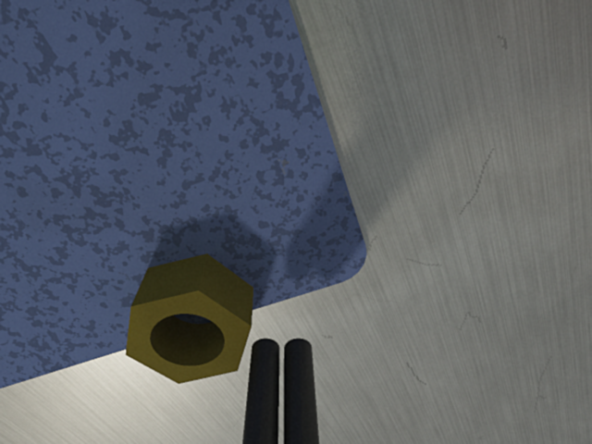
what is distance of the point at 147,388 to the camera 14.8 centimeters
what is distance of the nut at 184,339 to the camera 12.4 centimeters
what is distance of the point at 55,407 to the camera 15.1 centimeters
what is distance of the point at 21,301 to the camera 12.2 centimeters
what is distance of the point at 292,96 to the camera 9.6 centimeters
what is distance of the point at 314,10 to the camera 8.9 centimeters
